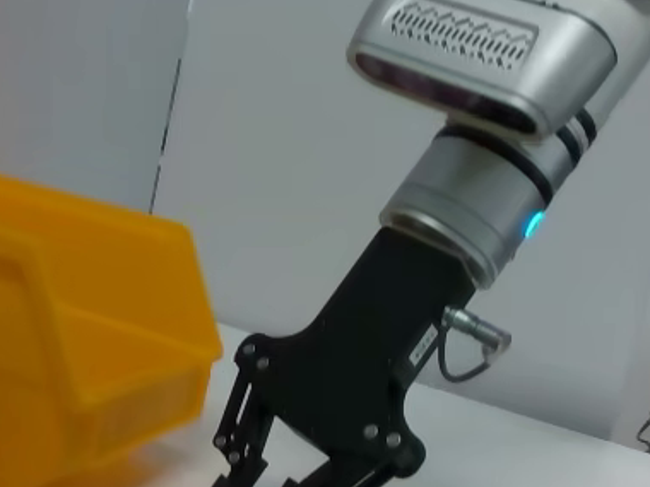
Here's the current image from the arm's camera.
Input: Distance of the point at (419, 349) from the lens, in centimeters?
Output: ~42.2cm
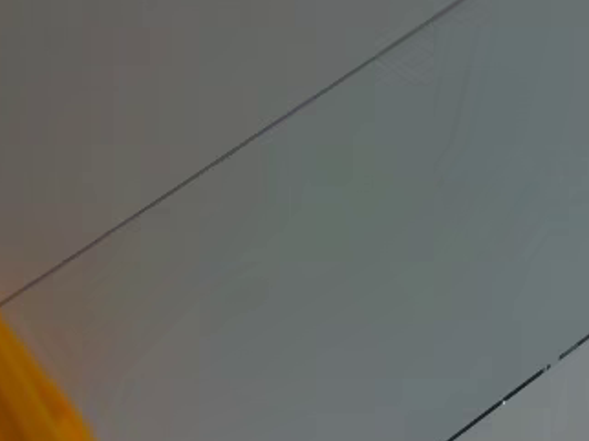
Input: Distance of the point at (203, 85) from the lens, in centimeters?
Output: ~52.4cm
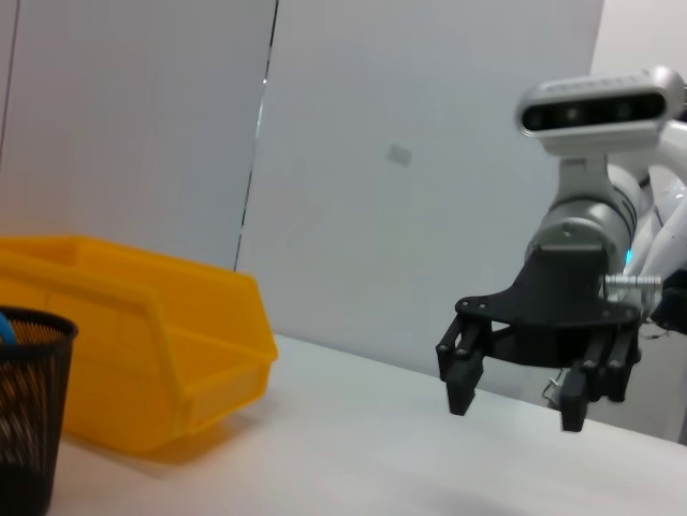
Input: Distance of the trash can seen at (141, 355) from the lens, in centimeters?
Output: ~43.2cm
